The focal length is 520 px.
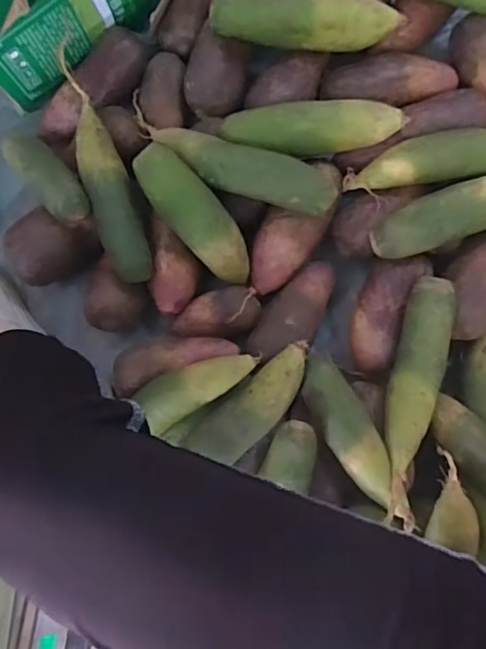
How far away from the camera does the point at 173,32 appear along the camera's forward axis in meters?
0.656

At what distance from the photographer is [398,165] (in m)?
0.577

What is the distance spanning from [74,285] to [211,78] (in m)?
0.320

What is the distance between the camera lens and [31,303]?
0.681m

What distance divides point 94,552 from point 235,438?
285 millimetres

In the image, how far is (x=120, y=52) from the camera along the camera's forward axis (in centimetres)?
65.3

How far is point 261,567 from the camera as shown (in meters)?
0.313

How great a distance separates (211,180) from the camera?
57.1 centimetres

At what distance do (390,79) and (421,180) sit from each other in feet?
0.431

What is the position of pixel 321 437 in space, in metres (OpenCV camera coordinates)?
(0.086, 0.124, 0.567)

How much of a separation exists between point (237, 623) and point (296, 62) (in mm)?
586

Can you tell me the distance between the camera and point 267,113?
0.571 meters

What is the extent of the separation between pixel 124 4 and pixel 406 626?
71.4cm

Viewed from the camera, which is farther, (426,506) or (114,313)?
(114,313)

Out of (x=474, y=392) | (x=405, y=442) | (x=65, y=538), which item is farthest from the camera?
(x=474, y=392)

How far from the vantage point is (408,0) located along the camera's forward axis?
24.54 inches

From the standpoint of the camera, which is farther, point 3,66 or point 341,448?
point 3,66

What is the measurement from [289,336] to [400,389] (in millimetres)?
135

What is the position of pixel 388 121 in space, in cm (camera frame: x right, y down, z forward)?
(16.0, -22.4, 57.1)

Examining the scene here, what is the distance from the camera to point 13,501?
10.84 inches

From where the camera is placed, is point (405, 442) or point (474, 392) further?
point (474, 392)

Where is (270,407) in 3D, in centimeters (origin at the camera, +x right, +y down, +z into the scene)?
(2.9, 8.9, 55.2)

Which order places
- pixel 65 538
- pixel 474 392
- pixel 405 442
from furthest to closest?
pixel 474 392 → pixel 405 442 → pixel 65 538
